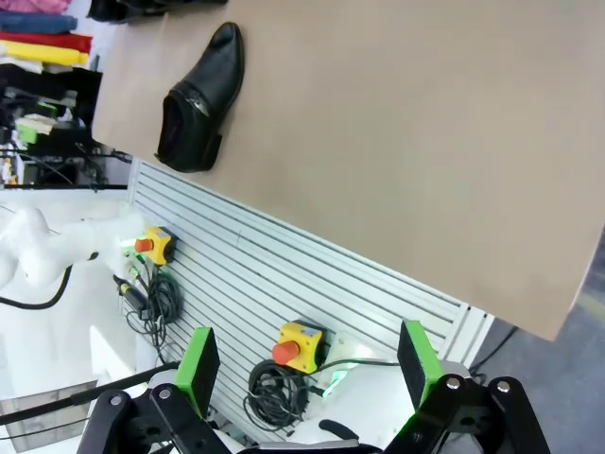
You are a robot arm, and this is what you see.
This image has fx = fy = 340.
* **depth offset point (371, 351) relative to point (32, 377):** -0.92 m
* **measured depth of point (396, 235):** 0.42 m
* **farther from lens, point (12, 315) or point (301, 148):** Point (12, 315)
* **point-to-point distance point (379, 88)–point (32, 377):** 2.33 m
